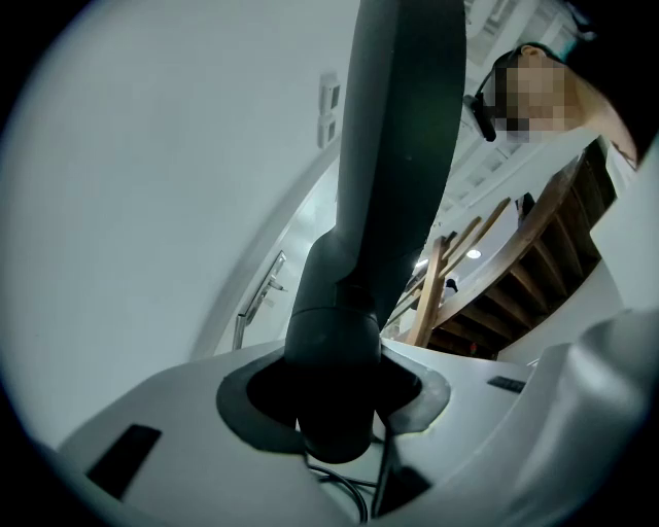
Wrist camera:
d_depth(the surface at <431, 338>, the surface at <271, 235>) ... 912 mm
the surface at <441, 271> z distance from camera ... 1454 mm
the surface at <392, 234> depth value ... 63 mm
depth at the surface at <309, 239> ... 886 mm
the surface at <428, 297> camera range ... 1375 mm
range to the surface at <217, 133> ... 139 mm
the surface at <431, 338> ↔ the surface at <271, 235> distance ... 1722 mm
